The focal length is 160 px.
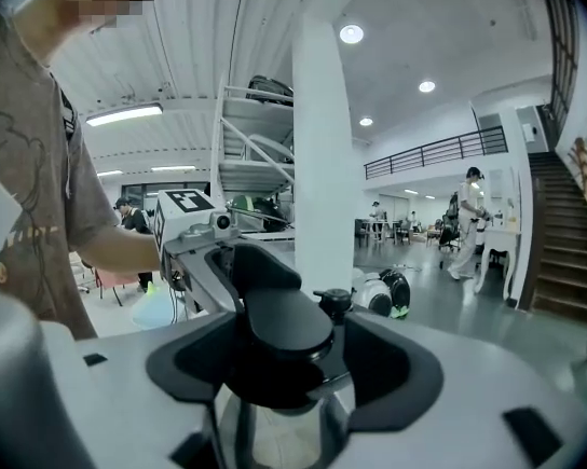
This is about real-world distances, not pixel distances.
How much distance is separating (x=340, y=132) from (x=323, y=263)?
69.0cm

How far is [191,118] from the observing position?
2.167m

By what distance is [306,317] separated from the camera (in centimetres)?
11.3

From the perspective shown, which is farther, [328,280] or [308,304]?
[328,280]

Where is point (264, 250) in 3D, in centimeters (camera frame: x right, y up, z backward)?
(-3.4, -1.9, -19.1)

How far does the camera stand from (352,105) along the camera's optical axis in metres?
4.949

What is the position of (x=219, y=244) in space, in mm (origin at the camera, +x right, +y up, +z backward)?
(-88, -12, -183)

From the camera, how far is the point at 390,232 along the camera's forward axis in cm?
557.5

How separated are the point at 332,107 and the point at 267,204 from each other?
0.685 meters

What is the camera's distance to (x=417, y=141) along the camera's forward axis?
15.661 ft

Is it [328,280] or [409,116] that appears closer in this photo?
[328,280]

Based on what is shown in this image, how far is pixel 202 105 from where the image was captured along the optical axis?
5.728 ft

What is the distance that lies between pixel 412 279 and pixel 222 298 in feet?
8.740

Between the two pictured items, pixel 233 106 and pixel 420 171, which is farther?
pixel 420 171

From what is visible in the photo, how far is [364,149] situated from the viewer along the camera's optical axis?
6.569 metres

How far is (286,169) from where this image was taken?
944mm

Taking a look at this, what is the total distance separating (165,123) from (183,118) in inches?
17.02

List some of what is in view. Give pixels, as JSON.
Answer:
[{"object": "handle", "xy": [333, 302]}]
